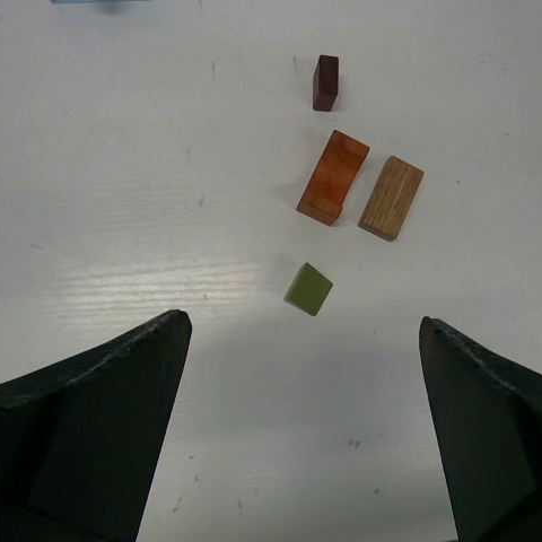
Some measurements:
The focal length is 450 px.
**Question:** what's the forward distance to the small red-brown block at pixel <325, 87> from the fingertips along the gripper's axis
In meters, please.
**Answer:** 0.228 m.

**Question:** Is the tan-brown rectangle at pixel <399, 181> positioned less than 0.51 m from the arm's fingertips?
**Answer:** Yes.

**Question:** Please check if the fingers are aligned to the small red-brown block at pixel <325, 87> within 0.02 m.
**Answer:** No.

